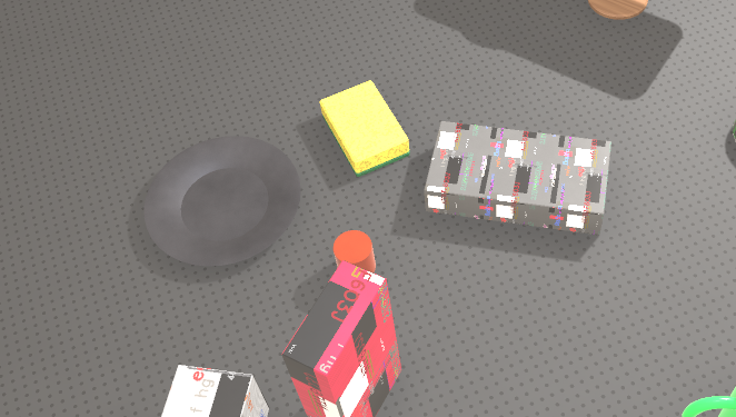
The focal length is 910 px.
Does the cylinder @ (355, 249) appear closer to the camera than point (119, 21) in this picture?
yes

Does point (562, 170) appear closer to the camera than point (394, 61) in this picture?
yes

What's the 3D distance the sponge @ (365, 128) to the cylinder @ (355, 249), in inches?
6.3

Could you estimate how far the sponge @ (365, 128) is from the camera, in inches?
38.5

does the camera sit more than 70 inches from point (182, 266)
no

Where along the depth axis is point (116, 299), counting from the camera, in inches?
36.3

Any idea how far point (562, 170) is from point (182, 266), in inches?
15.7

